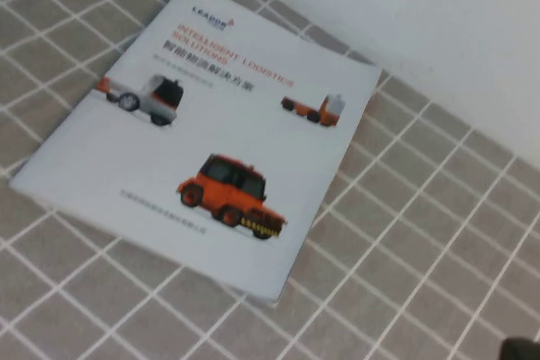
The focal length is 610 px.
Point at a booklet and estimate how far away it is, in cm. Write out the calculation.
Position in the image: (198, 133)
Edges: (97, 83), (326, 189)
Span in the image = sqrt((326 - 97)^2 + (189 - 83)^2) = 252 px
Real span: about 21.1 cm
Depth = focal length * real span / span in the image = 610 * 21.1 / 252 = 51.1 cm
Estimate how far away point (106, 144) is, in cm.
48.6
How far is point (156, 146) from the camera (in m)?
0.50
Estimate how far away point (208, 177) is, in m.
0.49
